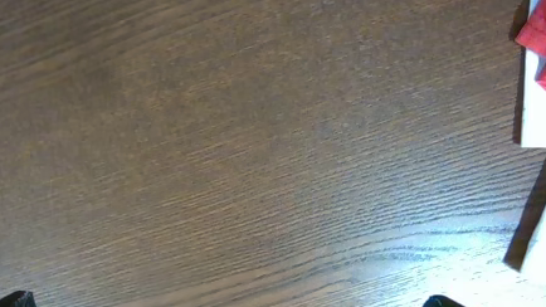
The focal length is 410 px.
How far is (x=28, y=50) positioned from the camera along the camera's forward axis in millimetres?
221

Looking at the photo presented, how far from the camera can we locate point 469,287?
255 millimetres

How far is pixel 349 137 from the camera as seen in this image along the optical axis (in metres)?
0.239

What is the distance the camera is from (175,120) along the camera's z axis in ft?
0.760

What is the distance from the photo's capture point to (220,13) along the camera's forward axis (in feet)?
0.743

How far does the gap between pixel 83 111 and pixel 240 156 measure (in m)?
0.095

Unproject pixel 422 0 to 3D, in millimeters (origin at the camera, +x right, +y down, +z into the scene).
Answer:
(80, -83, 233)

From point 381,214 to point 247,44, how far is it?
125 mm

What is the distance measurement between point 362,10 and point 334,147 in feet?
0.252

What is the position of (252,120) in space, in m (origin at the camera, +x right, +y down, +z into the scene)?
(-0.013, -0.019, 0.235)

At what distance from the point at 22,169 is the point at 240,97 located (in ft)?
0.453

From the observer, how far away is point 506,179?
24.8 centimetres

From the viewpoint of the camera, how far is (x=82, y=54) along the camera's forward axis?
0.224 metres

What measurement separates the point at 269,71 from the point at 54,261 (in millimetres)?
174

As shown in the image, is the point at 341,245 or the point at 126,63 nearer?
the point at 126,63

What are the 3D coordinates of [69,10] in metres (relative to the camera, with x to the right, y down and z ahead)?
(-0.115, -0.081, 0.220)

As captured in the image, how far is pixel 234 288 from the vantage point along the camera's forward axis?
0.806 ft

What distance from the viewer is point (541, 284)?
0.845 ft

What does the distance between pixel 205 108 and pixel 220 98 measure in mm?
10
